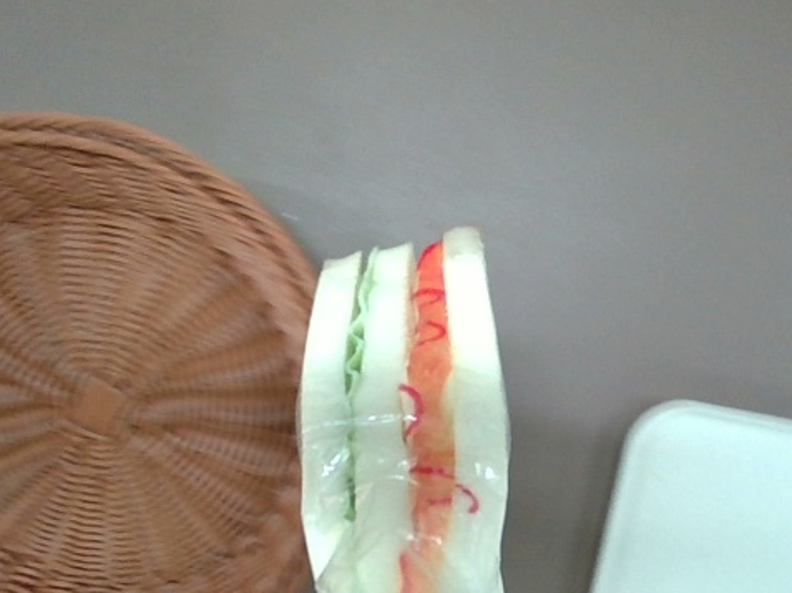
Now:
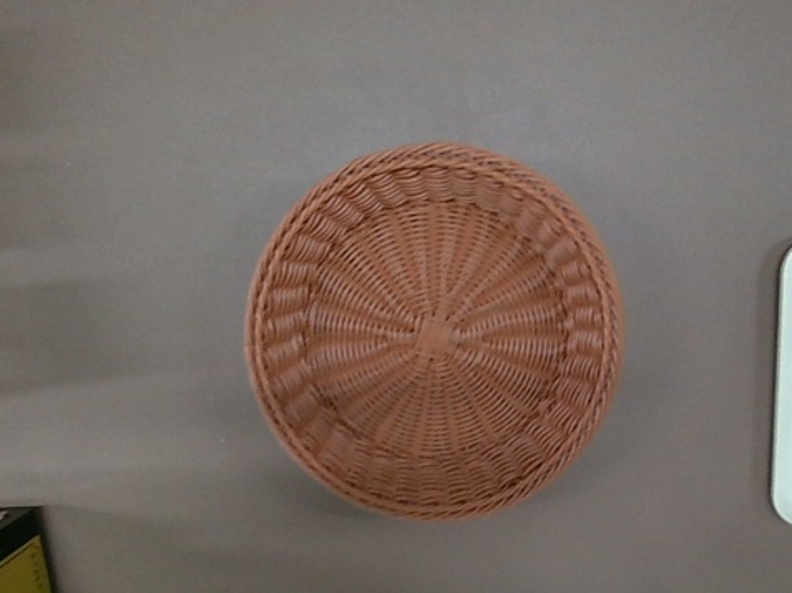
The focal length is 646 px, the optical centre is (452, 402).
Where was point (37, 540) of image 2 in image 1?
out of view
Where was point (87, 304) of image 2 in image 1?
out of view
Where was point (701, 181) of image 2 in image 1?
[538, 288]
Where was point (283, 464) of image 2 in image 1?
out of view
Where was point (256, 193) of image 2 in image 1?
out of view
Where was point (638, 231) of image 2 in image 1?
hidden
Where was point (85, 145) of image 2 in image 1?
out of view
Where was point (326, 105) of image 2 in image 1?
[17, 37]
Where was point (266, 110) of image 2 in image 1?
out of view
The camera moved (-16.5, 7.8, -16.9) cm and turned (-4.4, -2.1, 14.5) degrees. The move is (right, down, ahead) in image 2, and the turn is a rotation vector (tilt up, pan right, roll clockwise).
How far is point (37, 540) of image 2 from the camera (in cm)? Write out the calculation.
Match in image 1: out of view, so can't triangulate
Estimated depth ≈ 56.4 cm
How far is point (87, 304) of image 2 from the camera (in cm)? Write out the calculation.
Match in image 1: out of view, so can't triangulate
Estimated depth ≈ 53.6 cm
